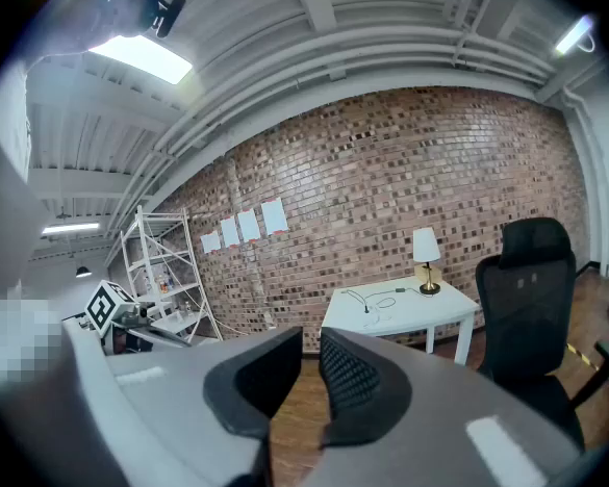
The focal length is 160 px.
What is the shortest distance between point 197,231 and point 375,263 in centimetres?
199.2

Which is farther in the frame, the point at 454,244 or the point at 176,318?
the point at 176,318

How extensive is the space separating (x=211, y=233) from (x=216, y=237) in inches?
3.24

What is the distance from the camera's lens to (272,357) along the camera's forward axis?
7.3 centimetres

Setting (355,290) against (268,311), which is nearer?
(355,290)

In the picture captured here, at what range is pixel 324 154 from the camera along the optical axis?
1206mm

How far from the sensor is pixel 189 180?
1739 millimetres

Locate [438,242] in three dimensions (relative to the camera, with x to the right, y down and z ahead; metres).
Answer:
(1.034, -0.013, 0.984)

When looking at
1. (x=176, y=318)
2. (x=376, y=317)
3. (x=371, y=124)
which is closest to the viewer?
(x=376, y=317)

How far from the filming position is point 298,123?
1247 mm

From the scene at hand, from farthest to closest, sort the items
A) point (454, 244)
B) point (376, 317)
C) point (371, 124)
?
point (371, 124) > point (454, 244) > point (376, 317)

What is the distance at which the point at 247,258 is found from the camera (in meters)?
1.527

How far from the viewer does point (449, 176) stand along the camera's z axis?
0.907 m

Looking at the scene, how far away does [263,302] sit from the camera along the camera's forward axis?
4.975ft

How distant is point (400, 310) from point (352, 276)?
1.787 feet

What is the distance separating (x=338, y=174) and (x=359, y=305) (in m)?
0.984

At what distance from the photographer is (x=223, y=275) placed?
5.451 feet

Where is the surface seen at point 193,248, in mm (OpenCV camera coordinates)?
(-1432, 50, 1799)

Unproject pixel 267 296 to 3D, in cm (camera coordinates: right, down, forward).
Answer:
(-37.5, 52.0, 149.5)

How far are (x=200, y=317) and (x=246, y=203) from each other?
1.482 meters

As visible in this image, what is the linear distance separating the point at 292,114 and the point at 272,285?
1638mm

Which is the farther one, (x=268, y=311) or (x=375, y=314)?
(x=268, y=311)

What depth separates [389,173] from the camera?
1063mm
